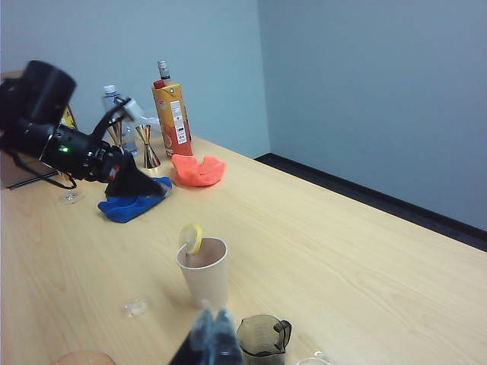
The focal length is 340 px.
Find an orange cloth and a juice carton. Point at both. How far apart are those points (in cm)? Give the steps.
Orange cloth: at (198, 169), depth ~ 94.4 cm
Juice carton: at (170, 118), depth ~ 104.0 cm
Offset in the image plane ~ 18.5 cm
Depth offset = 104.0 - 94.4 = 9.6 cm
Straight-line distance = sqrt(offset in the image plane**2 + depth offset**2) = sqrt(18.5**2 + 9.6**2) = 20.8 cm
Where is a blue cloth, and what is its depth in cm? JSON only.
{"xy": [129, 203], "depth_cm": 84.0}
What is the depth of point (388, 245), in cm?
62.6
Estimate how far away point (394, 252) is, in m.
0.608
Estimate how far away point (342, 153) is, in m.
2.319
